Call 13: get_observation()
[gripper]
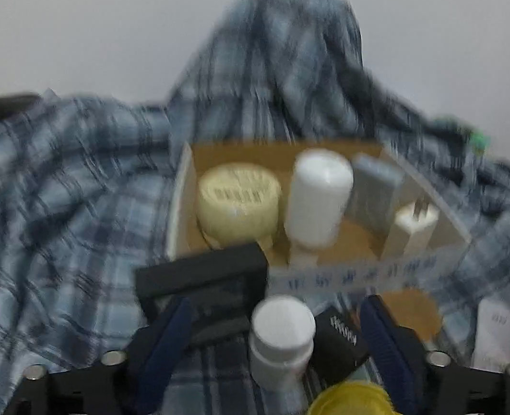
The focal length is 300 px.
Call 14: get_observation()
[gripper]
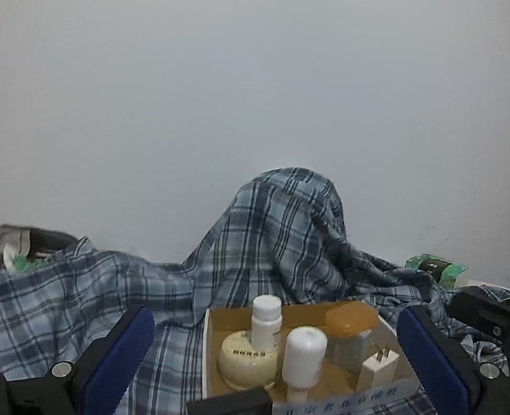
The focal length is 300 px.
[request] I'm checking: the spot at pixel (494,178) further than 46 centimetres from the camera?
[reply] Yes
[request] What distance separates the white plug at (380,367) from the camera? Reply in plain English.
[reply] Approximately 25.9 centimetres.
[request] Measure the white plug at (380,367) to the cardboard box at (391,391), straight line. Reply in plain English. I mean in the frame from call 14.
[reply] Roughly 3.3 centimetres.
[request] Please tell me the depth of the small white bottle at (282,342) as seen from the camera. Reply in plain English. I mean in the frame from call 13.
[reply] Approximately 12.1 centimetres.
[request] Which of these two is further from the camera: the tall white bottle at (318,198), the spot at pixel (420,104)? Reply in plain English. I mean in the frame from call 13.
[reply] The spot at pixel (420,104) is deeper.
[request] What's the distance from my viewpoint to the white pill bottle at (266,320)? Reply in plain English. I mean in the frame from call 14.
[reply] 28.8 centimetres, roughly.
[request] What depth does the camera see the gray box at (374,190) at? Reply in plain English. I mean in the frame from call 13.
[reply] Estimated at 24.6 centimetres.
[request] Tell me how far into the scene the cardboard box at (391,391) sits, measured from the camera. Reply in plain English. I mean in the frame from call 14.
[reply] It's roughly 24.7 centimetres from the lens.
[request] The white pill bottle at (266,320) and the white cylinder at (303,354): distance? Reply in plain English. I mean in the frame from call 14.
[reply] About 5.6 centimetres apart.
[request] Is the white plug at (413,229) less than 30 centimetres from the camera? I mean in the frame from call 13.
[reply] Yes
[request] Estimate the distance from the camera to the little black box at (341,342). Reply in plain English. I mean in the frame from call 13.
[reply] I'd say 14.8 centimetres.
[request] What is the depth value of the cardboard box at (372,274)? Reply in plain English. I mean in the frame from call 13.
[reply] About 19.9 centimetres.
